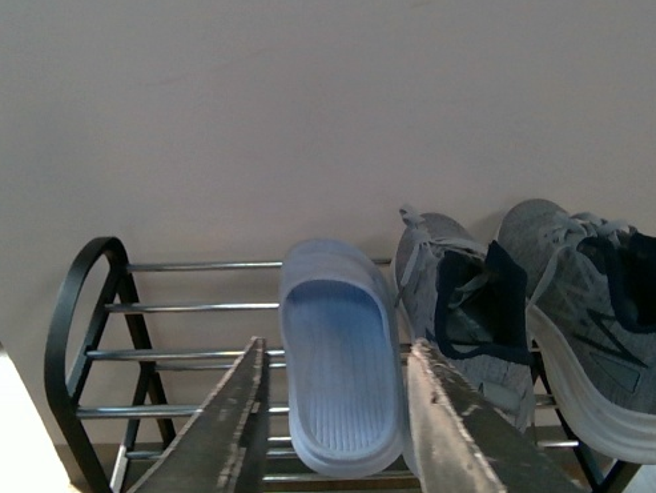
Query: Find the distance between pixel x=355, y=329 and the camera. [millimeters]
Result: 455 mm.
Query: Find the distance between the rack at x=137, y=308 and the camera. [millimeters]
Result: 512 mm.
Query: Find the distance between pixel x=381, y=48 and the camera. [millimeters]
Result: 459 mm.
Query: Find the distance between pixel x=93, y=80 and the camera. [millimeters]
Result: 451 mm.
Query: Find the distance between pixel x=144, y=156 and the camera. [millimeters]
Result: 497 mm.
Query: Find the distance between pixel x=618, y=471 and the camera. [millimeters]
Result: 506 mm.
